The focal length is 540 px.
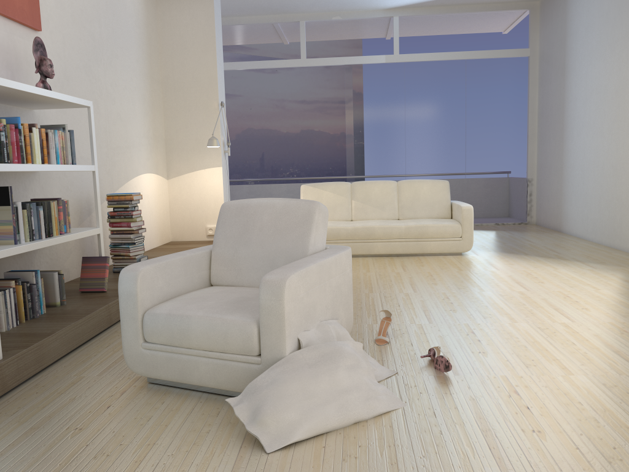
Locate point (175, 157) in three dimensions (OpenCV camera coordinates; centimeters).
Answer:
(-174, -99, 685)

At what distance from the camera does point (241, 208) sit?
307cm

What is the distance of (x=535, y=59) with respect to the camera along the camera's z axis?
882cm

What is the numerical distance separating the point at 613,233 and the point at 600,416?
487 centimetres

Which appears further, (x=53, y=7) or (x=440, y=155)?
(x=440, y=155)

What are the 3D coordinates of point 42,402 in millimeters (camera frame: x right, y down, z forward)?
(-1232, 753, 2470)

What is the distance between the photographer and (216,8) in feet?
22.0

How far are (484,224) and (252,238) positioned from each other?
700 cm

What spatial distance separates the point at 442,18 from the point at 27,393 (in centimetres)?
871

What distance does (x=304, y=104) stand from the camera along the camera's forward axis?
15.1m

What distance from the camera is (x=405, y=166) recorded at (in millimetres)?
9207

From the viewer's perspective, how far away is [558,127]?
315 inches

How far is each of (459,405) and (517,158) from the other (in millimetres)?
7562

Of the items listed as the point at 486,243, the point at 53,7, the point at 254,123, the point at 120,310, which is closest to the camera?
the point at 120,310

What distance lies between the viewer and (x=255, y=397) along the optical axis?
6.98 feet

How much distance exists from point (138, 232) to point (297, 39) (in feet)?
22.3

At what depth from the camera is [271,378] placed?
2180 millimetres

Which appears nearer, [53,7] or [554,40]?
[53,7]

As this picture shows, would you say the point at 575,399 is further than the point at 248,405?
Yes

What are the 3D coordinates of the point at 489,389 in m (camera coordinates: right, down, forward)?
(0.79, 0.69, 2.46)

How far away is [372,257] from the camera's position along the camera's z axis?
20.4ft

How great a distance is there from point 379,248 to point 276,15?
16.1 ft

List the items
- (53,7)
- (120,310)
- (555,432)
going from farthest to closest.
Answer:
(53,7) → (120,310) → (555,432)
